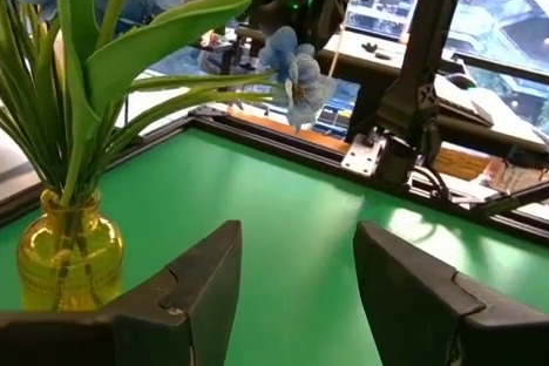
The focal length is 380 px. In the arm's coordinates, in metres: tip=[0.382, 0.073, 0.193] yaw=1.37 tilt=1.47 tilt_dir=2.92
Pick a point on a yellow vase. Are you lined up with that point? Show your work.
Yellow vase: pixel (70, 248)
Going straight down, the gripper lands: below the image
Gap right in the image ~ -0.113 m
Gap up in the image ~ 0.100 m
Image right, in the arm's axes = (cos(yaw), sin(yaw)) = (cos(1.37), sin(1.37)) = (0.199, 0.980)
Image up, in the arm's axes = (-sin(yaw), cos(yaw)) = (-0.980, 0.199)
Move = gap right * image right + gap up * image up = -0.113 * (0.199, 0.980) + 0.100 * (-0.980, 0.199) = (-0.120, -0.091) m
New position = tip + move = (0.382, 0.073) + (-0.120, -0.091) = (0.262, -0.018) m
Length of the move = sqrt((-0.120)**2 + (-0.091)**2) = 0.151 m
Lined up (within 0.02 m)? 0.151 >= 0.02, so no
